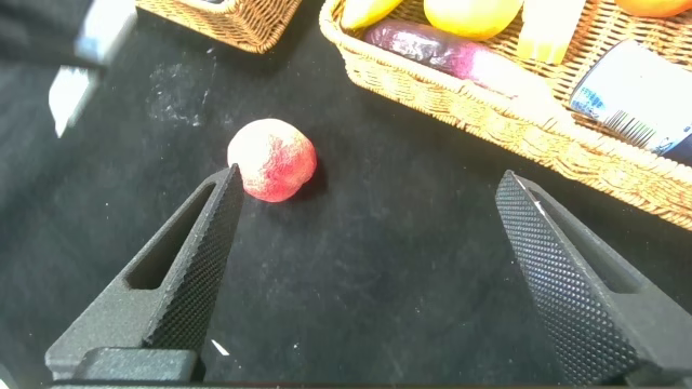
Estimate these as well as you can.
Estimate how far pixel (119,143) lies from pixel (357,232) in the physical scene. About 325 millimetres apart.
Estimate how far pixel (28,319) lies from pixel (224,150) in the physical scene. About 305 millimetres apart.
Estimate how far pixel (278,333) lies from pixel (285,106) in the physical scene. About 213 millimetres apart.
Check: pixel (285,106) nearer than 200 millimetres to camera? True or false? False.
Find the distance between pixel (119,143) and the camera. Maybe 422 millimetres.
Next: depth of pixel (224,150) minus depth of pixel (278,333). Something like 68 millimetres.
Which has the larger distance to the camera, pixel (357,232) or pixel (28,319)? Pixel (28,319), I'd say.
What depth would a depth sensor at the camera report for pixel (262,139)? The depth is 272 millimetres.
